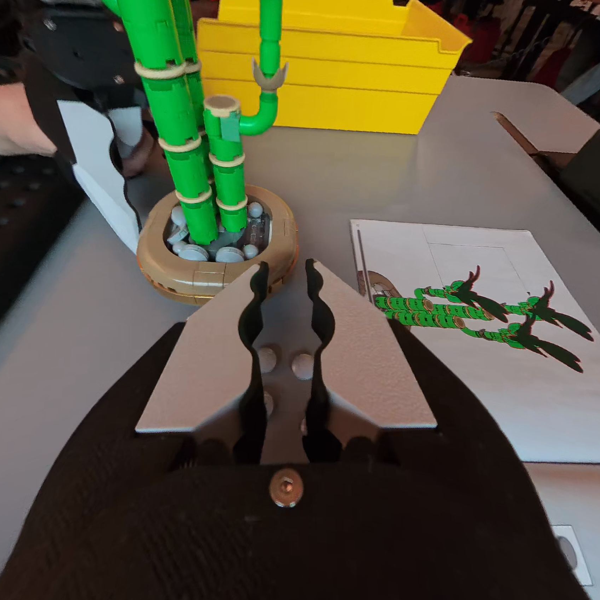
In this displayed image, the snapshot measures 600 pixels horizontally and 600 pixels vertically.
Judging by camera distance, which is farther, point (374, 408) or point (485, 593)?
point (374, 408)

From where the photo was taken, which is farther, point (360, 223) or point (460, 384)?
point (360, 223)

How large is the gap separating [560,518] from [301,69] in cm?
41.3

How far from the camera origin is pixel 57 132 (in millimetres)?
160

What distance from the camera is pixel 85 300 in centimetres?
19.5

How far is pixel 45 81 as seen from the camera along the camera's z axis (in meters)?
0.16

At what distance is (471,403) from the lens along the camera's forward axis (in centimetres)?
7.1

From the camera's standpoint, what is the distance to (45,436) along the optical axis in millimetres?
148

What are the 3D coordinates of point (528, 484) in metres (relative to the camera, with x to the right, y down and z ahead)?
(0.043, 0.035, 0.057)

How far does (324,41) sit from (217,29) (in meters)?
0.11

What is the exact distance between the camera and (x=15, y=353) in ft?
0.56

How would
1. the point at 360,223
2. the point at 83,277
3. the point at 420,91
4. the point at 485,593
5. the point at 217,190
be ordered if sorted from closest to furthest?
the point at 485,593 < the point at 217,190 < the point at 83,277 < the point at 360,223 < the point at 420,91

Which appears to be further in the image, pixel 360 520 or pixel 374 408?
pixel 374 408

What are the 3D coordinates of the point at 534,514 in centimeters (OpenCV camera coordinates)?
(4.1, 3.8, 5.3)

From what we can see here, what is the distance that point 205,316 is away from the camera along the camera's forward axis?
0.317ft

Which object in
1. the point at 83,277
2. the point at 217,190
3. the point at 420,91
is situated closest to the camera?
the point at 217,190

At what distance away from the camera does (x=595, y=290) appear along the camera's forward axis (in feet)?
0.81

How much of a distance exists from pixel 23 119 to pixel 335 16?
17.32 inches

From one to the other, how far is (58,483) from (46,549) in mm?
11

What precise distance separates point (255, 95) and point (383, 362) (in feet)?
1.20

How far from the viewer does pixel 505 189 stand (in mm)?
325

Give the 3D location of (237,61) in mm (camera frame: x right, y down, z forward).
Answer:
(-67, -257, 294)

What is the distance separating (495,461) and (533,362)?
0.18 m
